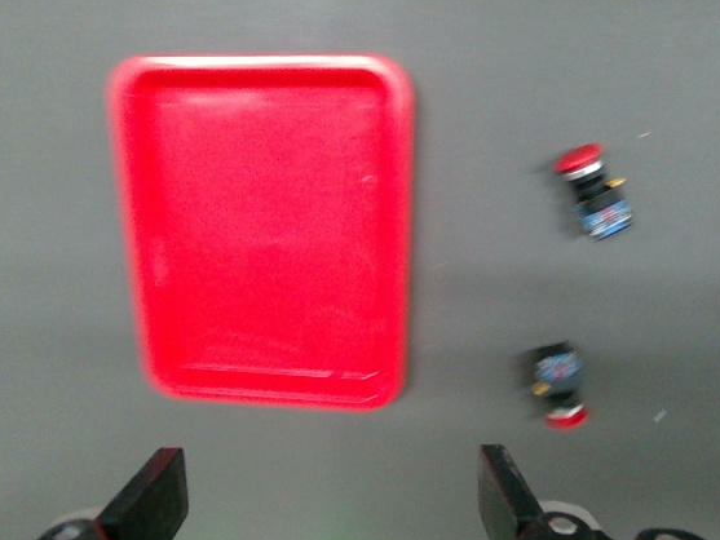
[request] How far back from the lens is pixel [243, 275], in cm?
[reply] about 51.0 centimetres
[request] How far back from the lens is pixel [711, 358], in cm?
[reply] about 47.7 centimetres
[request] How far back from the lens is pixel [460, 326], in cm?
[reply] about 49.8 centimetres
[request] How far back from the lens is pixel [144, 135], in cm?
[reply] about 47.6 centimetres
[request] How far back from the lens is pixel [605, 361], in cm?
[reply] about 48.9 centimetres
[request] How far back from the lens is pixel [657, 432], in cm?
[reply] about 50.2 centimetres
